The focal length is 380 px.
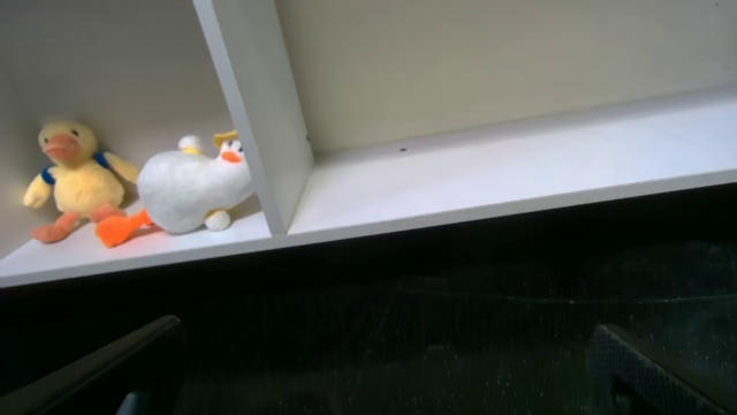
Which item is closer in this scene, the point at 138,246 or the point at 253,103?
the point at 253,103

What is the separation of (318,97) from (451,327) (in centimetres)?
30.4

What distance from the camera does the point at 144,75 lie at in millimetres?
420

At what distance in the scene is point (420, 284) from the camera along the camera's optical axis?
0.371 m

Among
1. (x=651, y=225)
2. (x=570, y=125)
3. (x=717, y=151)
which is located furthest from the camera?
(x=570, y=125)

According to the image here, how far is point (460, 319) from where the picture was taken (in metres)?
0.322

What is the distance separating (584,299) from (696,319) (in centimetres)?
7.3

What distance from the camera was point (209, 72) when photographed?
417mm

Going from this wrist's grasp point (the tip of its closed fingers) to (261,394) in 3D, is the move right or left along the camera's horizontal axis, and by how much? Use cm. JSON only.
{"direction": "left", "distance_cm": 8.2}

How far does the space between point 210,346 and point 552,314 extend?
304 mm

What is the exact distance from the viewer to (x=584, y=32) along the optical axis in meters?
0.426

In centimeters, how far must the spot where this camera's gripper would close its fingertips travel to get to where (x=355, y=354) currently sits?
23.0

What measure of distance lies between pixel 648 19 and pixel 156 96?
1.852 feet

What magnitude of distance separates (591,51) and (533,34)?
0.241 feet

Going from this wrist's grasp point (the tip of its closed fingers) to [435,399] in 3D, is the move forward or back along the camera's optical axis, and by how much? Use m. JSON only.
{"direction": "forward", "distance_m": 0.166}

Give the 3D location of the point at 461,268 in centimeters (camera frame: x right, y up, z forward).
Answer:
(9.5, -5.7, 37.9)

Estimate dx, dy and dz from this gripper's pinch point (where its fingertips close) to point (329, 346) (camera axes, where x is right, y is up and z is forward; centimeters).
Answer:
(-3.2, -8.2, 22.7)

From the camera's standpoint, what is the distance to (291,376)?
0.305m

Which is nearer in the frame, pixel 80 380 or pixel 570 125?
pixel 80 380

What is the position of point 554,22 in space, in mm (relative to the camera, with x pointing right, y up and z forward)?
(211, 212, 421)

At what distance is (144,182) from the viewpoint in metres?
0.332

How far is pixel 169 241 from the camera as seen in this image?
351 millimetres

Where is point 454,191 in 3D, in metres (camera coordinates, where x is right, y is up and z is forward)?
(0.078, 0.017, 0.334)

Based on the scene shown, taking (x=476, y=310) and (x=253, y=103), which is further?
(x=476, y=310)

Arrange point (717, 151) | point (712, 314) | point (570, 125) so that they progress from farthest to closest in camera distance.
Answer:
point (570, 125) > point (717, 151) > point (712, 314)

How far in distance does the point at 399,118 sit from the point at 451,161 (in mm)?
111

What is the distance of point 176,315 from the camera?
0.402 metres
